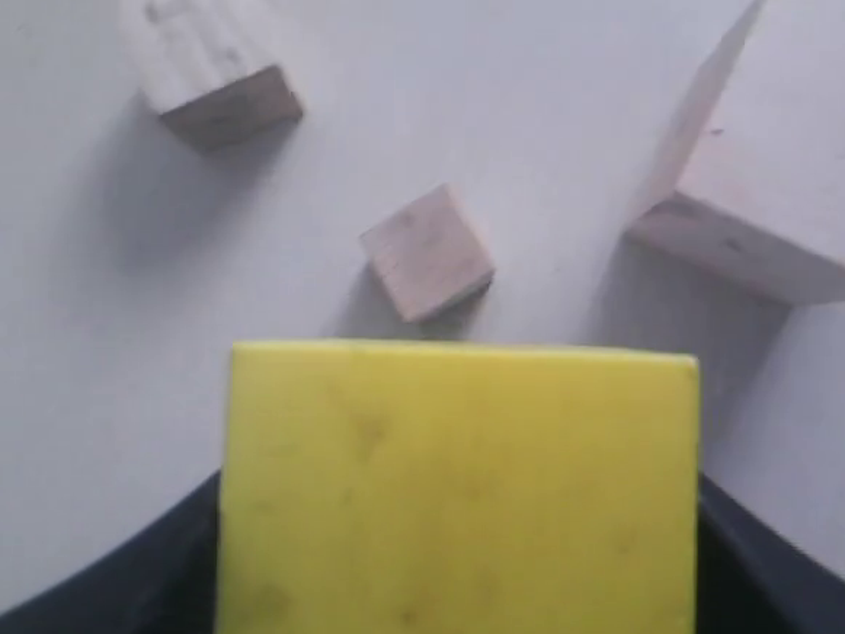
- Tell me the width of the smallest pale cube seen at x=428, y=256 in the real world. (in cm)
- 3.9 centimetres
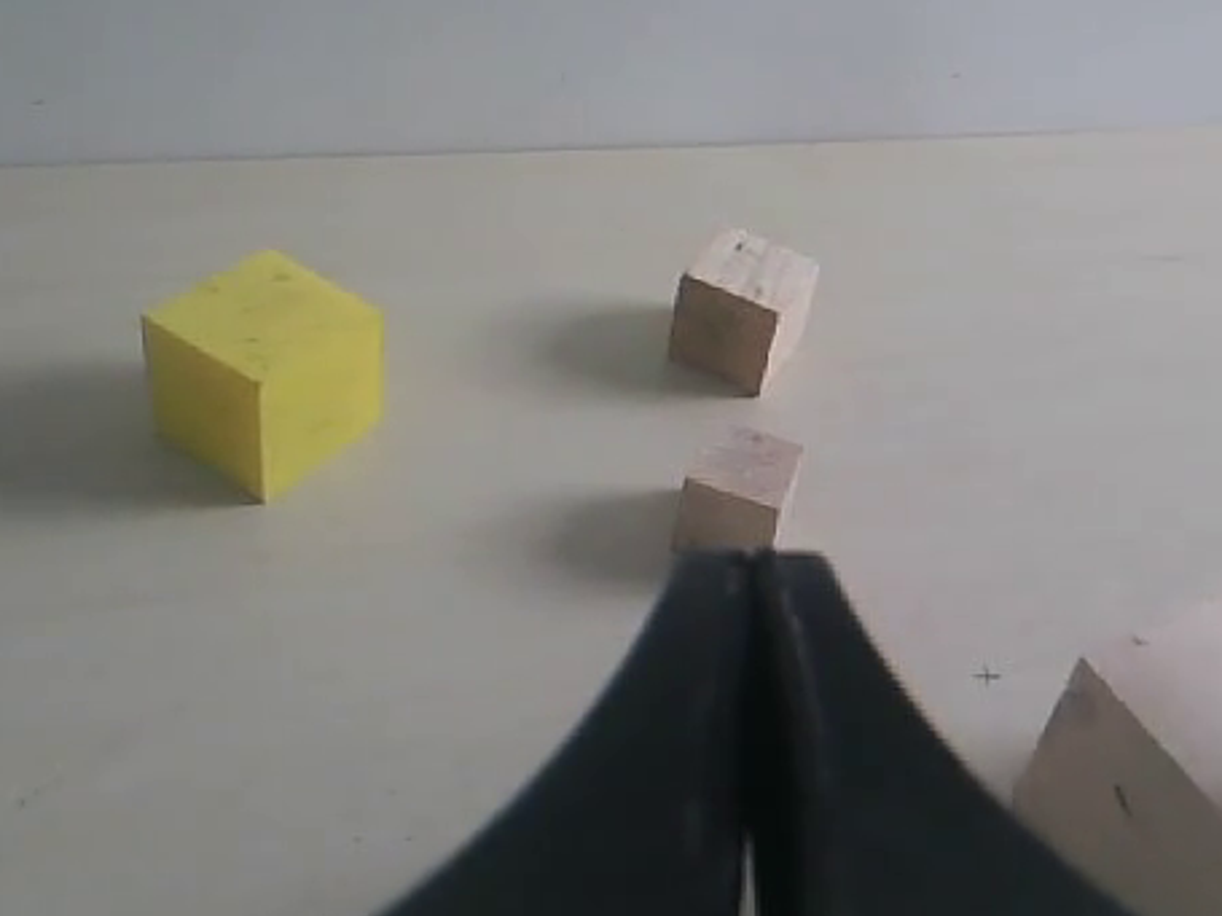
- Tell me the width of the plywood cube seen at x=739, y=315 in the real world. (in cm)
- 6.1 centimetres
